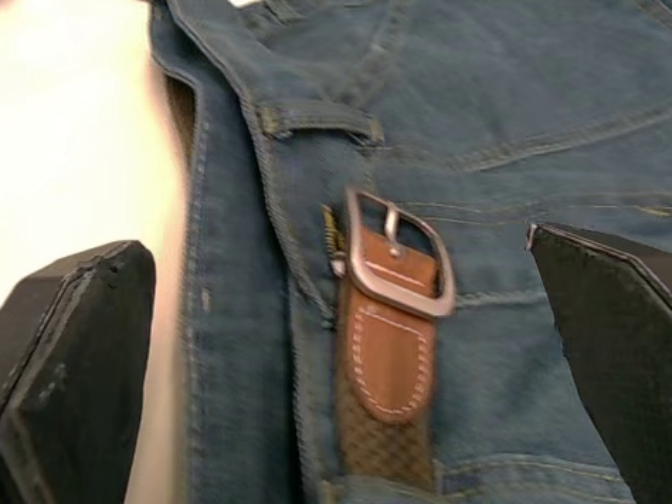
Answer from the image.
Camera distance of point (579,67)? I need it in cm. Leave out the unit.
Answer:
28.9
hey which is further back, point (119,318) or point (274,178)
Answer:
point (274,178)
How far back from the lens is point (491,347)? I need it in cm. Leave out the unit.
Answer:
18.2
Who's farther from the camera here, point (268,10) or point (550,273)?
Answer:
point (268,10)
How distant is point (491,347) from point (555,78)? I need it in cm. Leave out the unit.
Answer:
16.6
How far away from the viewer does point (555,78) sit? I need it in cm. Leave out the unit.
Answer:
28.2
